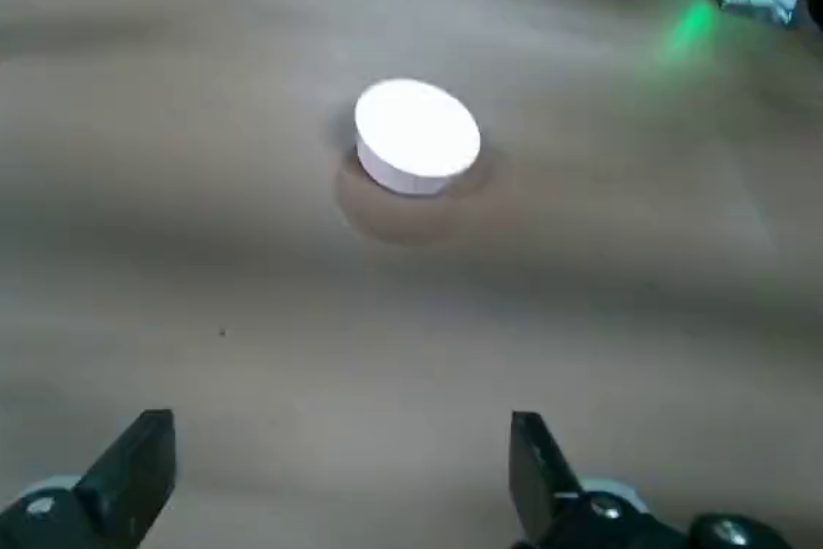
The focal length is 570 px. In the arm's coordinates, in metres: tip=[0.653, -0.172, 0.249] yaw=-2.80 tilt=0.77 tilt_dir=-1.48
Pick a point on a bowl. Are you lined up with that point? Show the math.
Bowl: at (414, 136)
Spot straight below the gripper: (279, 538)
Gap right in the image ≈ 0.085 m
Gap up in the image ≈ 0.324 m
Image right, in the arm's axes = (cos(yaw), sin(yaw)) = (cos(-2.80), sin(-2.80)) = (-0.942, -0.335)
Image up, in the arm's axes = (-sin(yaw), cos(yaw)) = (0.335, -0.942)
Move = gap right × image right + gap up × image up = 0.085 × (-0.942, -0.335) + 0.324 × (0.335, -0.942) = (0.028, -0.334) m
Target = tip + move = (0.653, -0.172) + (0.028, -0.334) = (0.681, -0.506) m
Distance to move = √(0.028² + (-0.334)²) = 0.335 m
Lined up (within 0.02 m)? 0.335 ≥ 0.02, so no
